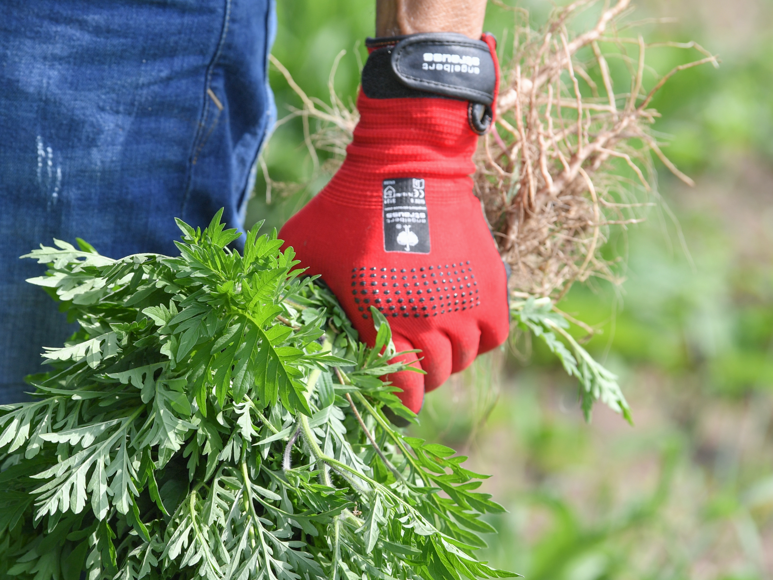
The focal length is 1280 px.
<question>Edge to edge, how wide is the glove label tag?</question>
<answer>0.022 m.</answer>
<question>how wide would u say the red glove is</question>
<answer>0.099 m.</answer>
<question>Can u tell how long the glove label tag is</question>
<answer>0.039 m.</answer>
